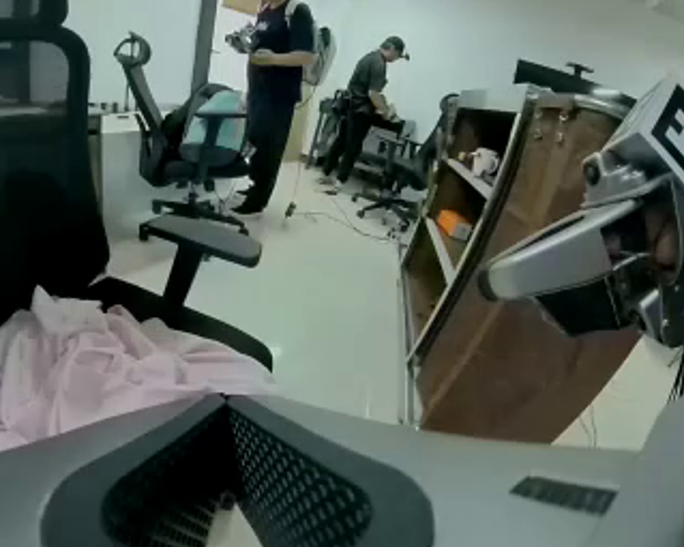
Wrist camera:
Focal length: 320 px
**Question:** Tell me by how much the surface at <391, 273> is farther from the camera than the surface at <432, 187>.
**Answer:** 0.47 meters

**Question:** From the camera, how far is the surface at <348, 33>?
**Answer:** 3.36 meters

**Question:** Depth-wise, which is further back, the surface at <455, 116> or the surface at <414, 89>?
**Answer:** the surface at <414, 89>

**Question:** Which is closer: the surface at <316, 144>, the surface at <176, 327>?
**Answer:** the surface at <176, 327>

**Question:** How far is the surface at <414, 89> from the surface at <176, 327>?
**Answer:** 3.74 meters

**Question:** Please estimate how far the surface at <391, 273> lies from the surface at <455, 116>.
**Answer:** 1.02 meters

